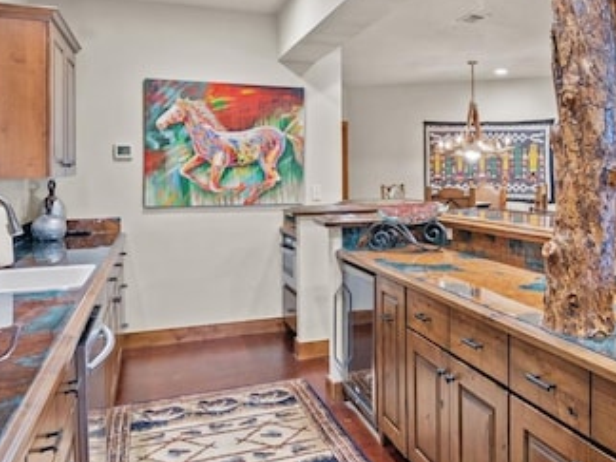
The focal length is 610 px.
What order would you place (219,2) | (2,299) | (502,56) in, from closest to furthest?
1. (2,299)
2. (219,2)
3. (502,56)

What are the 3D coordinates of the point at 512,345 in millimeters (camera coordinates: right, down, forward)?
(628, 352, 1828)

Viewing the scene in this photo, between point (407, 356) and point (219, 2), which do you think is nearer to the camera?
point (407, 356)

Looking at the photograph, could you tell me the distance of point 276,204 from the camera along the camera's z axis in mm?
5321

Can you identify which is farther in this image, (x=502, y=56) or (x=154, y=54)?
(x=502, y=56)

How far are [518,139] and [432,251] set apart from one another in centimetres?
566

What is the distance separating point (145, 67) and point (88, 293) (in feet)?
10.0

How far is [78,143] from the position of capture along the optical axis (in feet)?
16.3

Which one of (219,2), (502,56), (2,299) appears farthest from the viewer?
(502,56)

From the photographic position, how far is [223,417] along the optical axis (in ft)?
11.9

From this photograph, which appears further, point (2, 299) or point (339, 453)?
point (339, 453)

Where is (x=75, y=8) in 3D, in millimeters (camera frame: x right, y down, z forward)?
(-1723, -1698, 4871)

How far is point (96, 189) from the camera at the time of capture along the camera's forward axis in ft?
16.6

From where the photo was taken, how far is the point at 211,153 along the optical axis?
5159 millimetres

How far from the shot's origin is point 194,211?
5.20 meters

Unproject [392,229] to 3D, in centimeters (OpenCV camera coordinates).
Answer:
(51, -1, 358)

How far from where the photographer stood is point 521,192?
8.63 m

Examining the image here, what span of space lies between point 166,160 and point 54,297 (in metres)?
2.88

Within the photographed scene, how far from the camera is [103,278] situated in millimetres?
2875

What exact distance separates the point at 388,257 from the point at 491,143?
576cm

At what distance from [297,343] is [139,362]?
111 cm

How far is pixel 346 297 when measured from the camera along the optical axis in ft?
11.5

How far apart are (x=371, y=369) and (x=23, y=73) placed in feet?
8.00
